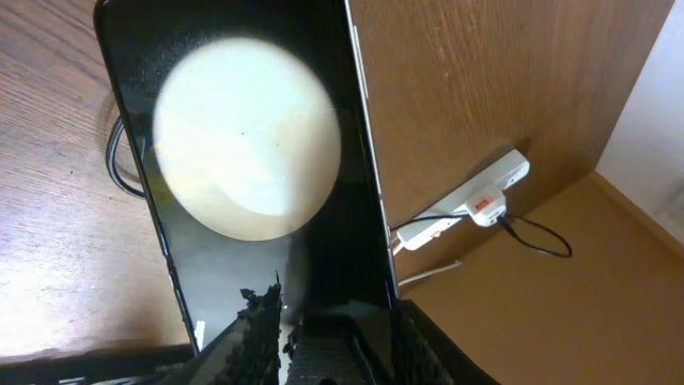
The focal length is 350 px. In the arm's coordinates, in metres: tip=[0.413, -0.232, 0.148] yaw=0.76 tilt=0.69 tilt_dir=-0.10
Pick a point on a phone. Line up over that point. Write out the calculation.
Phone: at (324, 249)
Spot straight below the gripper: (312, 264)
Gap right in the picture ≈ 0.005 m
Gap up in the picture ≈ 0.002 m
Picture right, in the arm's axes = (cos(yaw), sin(yaw)) = (cos(0.76), sin(0.76)) = (0.725, 0.689)
Picture up, in the arm's axes = (-sin(yaw), cos(yaw)) = (-0.689, 0.725)
Move = gap right × picture right + gap up × picture up = 0.005 × (0.725, 0.689) + 0.002 × (-0.689, 0.725) = (0.002, 0.005) m
New position = tip + move = (0.413, -0.232) + (0.002, 0.005) = (0.415, -0.227) m
Distance to move = √(0.002² + 0.005²) = 0.005 m
Lined up already (within 0.02 m)? 0.005 < 0.02, so yes
